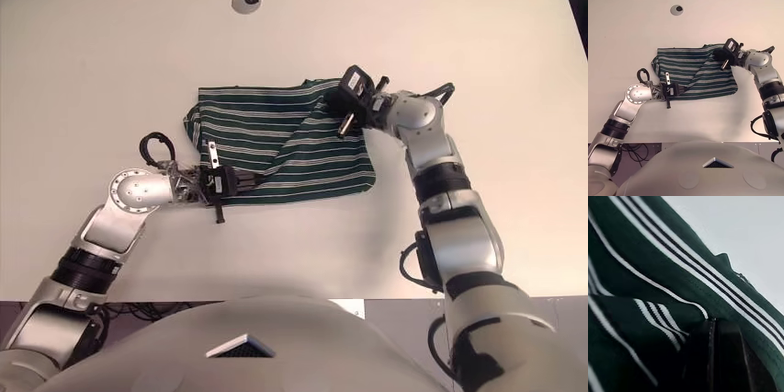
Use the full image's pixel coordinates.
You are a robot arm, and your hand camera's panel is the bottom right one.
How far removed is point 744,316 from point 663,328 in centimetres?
4.4

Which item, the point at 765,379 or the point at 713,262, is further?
the point at 713,262

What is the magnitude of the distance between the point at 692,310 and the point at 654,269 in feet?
0.11

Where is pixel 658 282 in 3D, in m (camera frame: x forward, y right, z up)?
(0.105, -0.015, 0.006)

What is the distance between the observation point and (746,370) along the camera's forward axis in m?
0.06

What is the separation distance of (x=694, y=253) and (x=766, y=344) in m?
0.07

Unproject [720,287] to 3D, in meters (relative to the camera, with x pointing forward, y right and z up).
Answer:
(0.108, 0.020, 0.004)

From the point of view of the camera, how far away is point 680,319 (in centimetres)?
9.3

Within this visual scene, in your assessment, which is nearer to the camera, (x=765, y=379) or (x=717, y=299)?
(x=765, y=379)

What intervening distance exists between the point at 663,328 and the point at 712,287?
0.125 ft

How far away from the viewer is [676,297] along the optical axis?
0.10 m

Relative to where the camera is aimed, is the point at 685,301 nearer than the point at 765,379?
No

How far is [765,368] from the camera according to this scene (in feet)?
0.19

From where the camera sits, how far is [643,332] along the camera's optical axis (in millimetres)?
88

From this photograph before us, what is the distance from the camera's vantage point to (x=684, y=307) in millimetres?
97

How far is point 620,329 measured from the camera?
0.09m

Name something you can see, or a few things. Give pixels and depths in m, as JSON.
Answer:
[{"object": "striped hem", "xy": [757, 324], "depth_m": 0.096}]

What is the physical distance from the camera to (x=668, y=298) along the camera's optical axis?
3.94 inches
